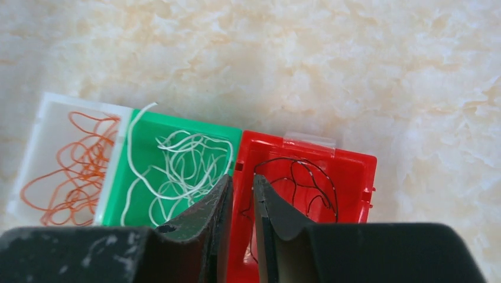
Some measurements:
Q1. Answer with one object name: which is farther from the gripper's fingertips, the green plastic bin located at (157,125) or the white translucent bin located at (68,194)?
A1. The white translucent bin

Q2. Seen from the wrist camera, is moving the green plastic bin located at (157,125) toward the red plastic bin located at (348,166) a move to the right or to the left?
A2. Right

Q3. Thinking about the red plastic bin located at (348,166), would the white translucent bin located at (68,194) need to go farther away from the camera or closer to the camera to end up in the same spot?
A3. Closer

